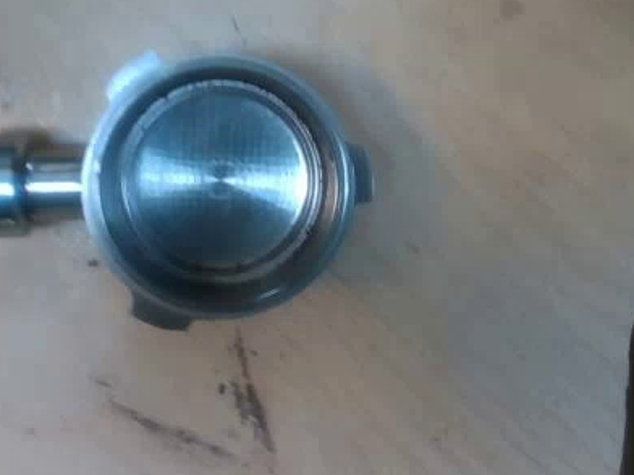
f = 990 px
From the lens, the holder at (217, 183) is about 23 centimeters away.
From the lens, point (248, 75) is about 22 centimeters away.
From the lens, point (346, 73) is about 25 centimeters away.
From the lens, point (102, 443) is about 26 centimeters away.
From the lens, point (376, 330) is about 26 centimeters away.
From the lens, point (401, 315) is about 26 centimeters away.
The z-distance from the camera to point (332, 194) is 22 centimeters.
